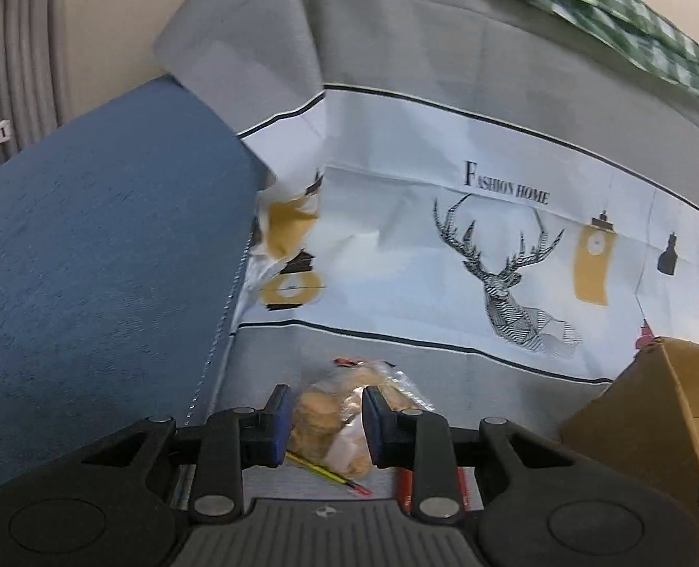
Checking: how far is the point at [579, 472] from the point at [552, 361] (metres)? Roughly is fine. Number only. 0.33
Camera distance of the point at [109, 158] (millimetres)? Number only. 191
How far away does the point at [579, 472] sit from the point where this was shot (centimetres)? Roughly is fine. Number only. 6
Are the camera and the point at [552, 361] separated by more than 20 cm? yes
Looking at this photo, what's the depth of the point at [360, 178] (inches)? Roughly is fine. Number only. 16
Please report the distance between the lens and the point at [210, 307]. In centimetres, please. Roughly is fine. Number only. 24
